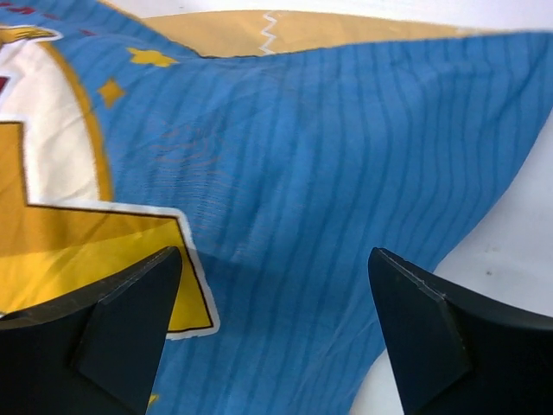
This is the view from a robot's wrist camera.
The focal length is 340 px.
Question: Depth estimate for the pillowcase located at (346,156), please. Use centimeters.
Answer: roughly 16.4 centimeters

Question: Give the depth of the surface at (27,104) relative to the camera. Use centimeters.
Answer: roughly 14.2 centimeters

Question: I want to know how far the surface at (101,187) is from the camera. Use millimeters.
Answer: roughly 139 millimeters

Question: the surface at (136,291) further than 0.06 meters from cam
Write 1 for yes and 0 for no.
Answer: 1

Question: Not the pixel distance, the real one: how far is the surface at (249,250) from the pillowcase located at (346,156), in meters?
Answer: roughly 0.064 meters

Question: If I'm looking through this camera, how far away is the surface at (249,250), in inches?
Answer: roughly 6.0 inches

